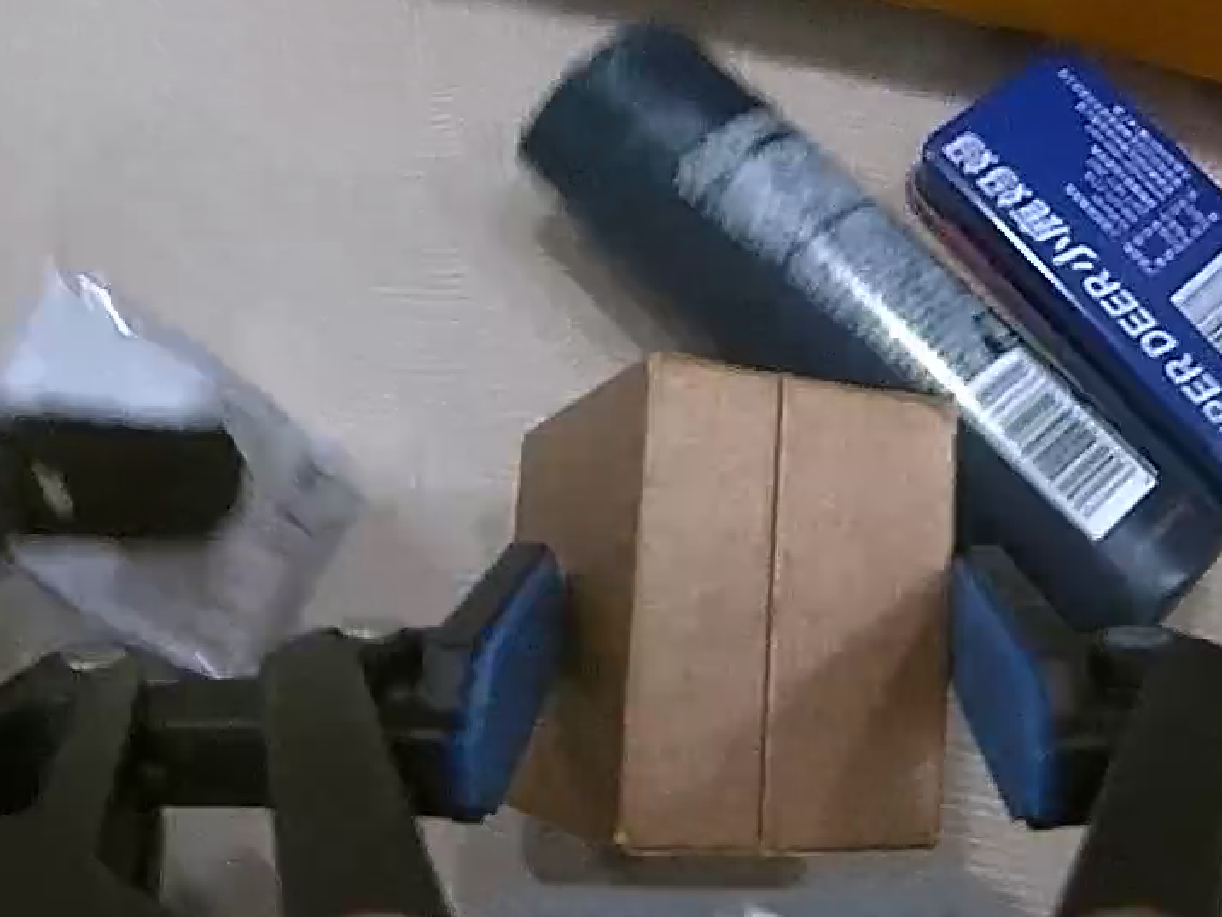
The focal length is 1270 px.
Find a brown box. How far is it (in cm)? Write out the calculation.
Position in the image: (746, 537)
Endpoints: (725, 852), (739, 370)
Size in pixels = sqrt((739 - 725)^2 + (852 - 370)^2) = 482 px
Actual size: about 4.6 cm
Distance from the camera = focal length * actual size / size in pixels = 1270 * 4.6 / 482 = 12.1 cm
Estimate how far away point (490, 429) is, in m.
0.210
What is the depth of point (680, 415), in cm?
12.0
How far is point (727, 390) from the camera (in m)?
0.122
